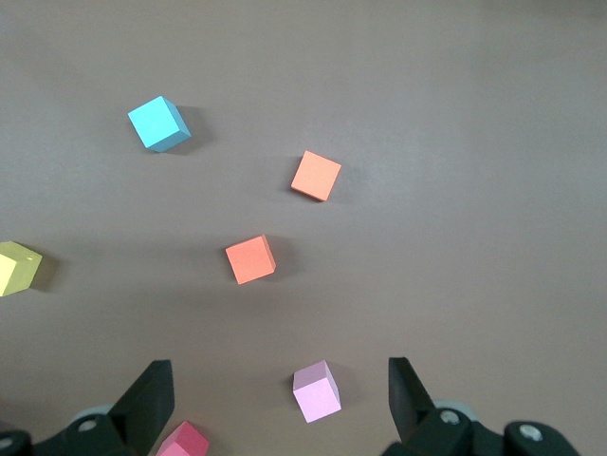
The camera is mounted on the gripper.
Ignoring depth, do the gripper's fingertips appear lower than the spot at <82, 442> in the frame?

No.

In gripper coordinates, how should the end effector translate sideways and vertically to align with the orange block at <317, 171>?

Right 3.2 cm, then up 10.1 cm.

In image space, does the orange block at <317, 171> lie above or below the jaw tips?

Above.

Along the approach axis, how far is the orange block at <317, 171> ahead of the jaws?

Roughly 40.9 cm.

